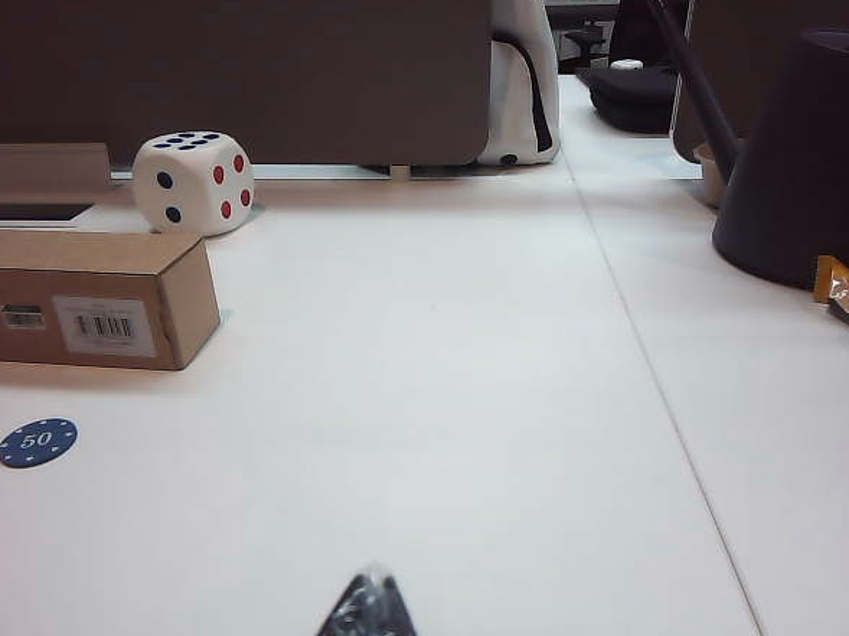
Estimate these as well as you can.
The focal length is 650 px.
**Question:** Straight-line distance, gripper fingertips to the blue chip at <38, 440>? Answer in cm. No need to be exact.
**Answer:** 34 centimeters.

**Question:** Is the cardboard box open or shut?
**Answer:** Shut

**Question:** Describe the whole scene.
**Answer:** A white tabletop has a cardboard box with a barcode label, a large die and a round chip marked 50 on the left. On the right are a dark, tapered object with a long spout-like part and a small shiny wrapper at the edge of the view. Dark divider panels stand along the back, with a white object and a black case beyond them.

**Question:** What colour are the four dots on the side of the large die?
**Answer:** The four dots are red.

